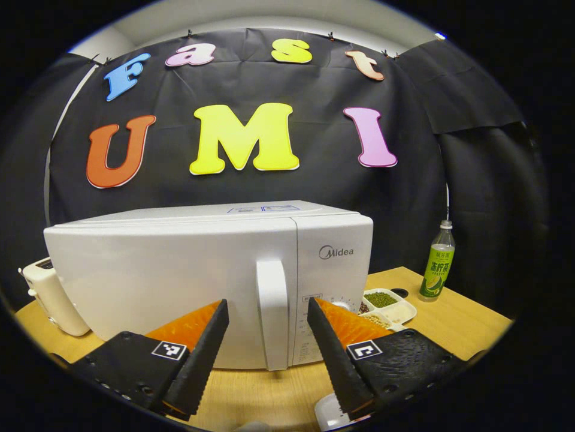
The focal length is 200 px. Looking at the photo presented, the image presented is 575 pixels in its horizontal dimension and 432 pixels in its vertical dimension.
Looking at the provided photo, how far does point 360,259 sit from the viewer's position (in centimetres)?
14.7

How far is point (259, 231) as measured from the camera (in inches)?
5.08

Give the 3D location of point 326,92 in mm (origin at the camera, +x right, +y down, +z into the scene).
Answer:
(165, -542, 590)

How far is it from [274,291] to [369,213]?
57.2 centimetres

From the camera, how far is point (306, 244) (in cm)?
13.6

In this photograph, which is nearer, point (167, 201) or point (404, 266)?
point (167, 201)

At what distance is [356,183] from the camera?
602 millimetres

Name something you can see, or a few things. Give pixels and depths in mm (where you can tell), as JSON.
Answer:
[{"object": "green drink bottle", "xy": [438, 264]}, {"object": "wooden desk", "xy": [466, 330]}, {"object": "white divided tray", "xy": [392, 310], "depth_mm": 284}, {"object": "white toaster", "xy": [50, 297]}, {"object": "microwave oven", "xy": [208, 282], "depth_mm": 126}]

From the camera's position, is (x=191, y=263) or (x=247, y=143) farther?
(x=247, y=143)

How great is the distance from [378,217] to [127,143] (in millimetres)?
907

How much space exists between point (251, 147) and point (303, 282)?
0.527 m

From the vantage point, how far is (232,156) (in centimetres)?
54.0

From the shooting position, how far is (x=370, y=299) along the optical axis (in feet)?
1.120

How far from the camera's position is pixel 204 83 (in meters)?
0.496

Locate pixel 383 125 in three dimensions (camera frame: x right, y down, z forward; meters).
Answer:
(0.374, -0.388, 0.590)

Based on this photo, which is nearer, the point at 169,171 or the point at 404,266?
the point at 169,171

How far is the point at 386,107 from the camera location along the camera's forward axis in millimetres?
580

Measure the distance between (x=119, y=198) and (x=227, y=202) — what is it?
14.62 inches
